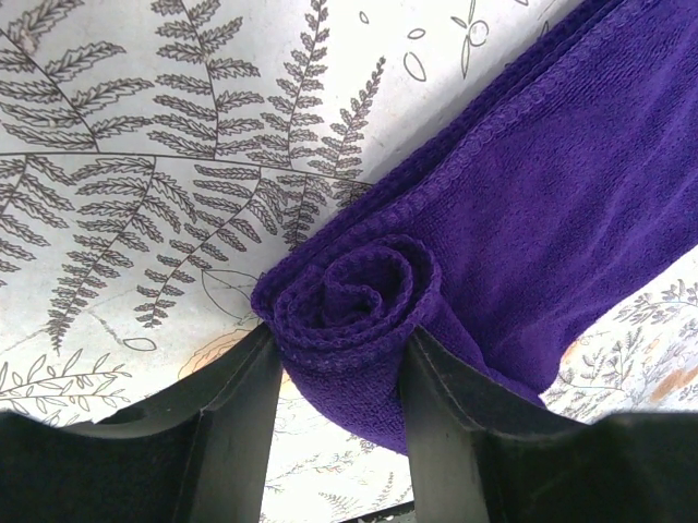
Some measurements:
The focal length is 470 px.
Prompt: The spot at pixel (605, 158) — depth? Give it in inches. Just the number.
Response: 6.5

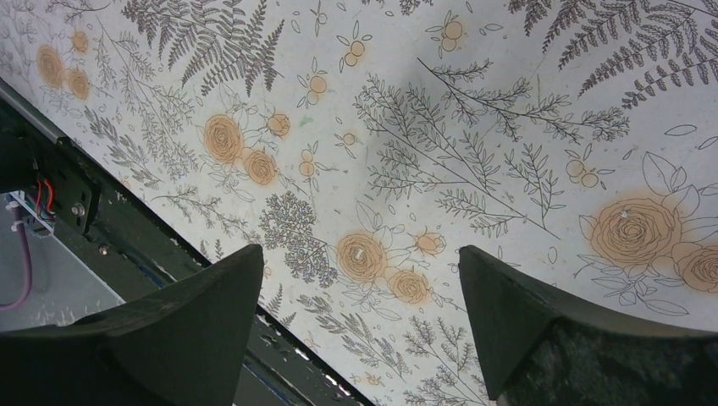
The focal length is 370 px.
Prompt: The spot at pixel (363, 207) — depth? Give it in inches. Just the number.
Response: 10.5

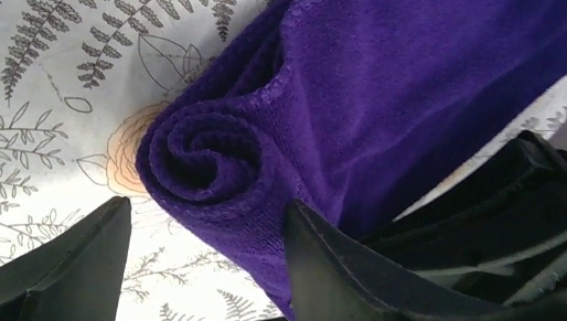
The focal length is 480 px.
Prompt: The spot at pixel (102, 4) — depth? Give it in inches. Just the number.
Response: 4.8

